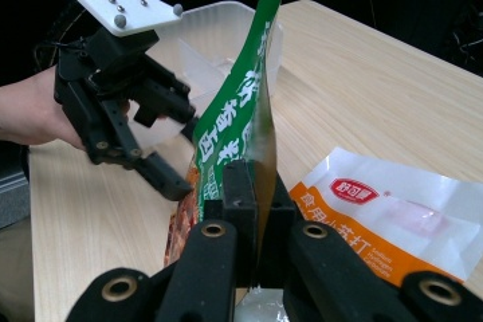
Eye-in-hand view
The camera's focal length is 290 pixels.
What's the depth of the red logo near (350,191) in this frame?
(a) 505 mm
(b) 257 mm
(b) 257 mm

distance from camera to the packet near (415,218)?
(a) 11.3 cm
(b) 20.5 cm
(b) 20.5 cm

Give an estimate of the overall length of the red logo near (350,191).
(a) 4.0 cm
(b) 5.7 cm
(a) 4.0 cm

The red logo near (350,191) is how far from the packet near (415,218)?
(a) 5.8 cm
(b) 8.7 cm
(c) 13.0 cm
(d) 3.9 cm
(a) 5.8 cm

